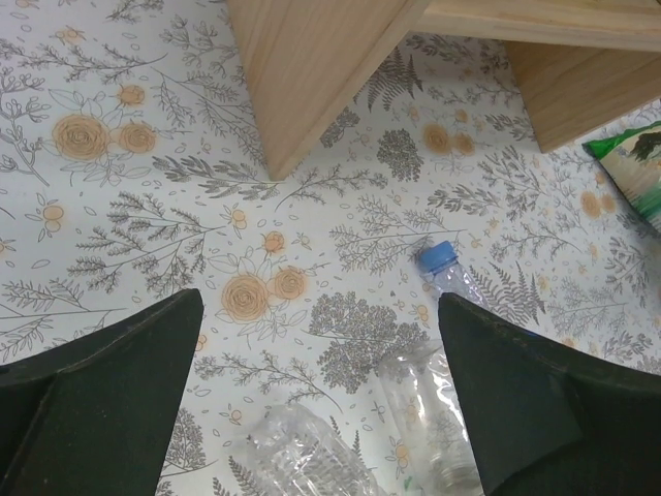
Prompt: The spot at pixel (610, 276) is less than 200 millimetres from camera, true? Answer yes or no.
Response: no

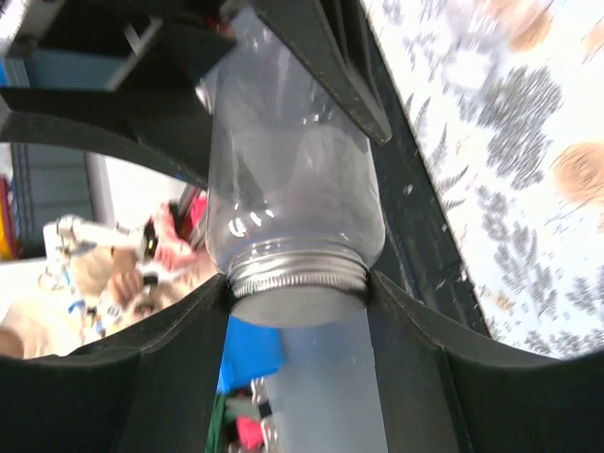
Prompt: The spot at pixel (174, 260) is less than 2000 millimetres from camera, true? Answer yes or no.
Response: yes

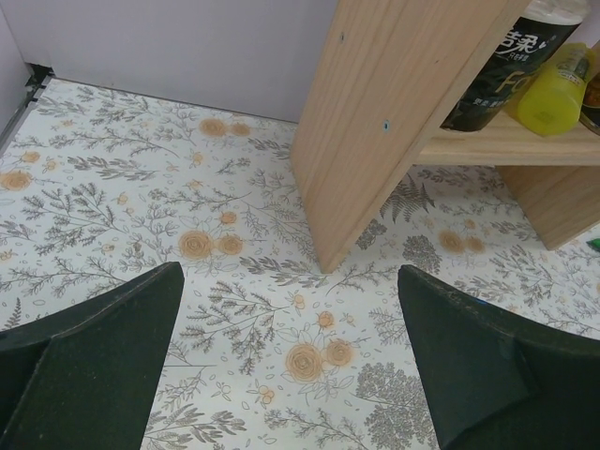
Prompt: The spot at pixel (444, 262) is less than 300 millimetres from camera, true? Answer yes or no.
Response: no

